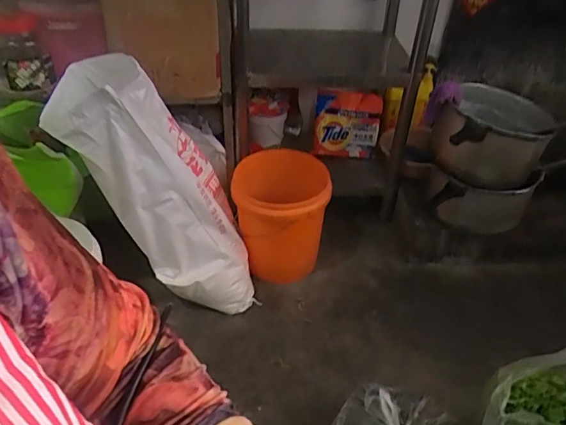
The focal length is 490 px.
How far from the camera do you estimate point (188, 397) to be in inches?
12.11

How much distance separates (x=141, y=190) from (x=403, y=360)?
35.17 inches

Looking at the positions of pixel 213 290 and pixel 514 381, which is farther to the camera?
pixel 213 290

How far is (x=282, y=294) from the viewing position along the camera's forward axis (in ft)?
5.290

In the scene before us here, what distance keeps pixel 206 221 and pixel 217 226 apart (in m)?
0.046

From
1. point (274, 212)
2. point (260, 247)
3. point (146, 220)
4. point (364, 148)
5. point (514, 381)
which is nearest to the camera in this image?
point (514, 381)

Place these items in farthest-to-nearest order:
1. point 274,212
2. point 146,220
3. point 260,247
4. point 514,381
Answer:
point 260,247 → point 274,212 → point 146,220 → point 514,381

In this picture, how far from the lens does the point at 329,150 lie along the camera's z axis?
6.262ft

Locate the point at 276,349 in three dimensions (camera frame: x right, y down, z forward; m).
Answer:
(-0.019, 0.393, 1.407)

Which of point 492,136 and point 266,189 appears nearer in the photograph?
point 492,136

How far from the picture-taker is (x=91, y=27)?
128.9 cm

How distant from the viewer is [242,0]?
4.102 ft

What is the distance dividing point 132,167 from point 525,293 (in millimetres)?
1367

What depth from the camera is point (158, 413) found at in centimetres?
29.4

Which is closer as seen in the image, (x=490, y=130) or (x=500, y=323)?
(x=490, y=130)

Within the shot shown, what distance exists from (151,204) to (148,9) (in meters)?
0.487

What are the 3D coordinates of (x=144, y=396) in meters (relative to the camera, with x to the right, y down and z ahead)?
(-0.085, 0.113, 0.300)

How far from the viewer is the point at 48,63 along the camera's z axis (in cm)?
133.4

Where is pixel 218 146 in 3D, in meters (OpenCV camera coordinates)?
(-0.211, -0.217, 1.597)

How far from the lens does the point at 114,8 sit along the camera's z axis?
1.196 metres

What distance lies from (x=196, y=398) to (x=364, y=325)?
4.469 feet

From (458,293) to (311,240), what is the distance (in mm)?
631

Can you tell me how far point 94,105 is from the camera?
1102 millimetres
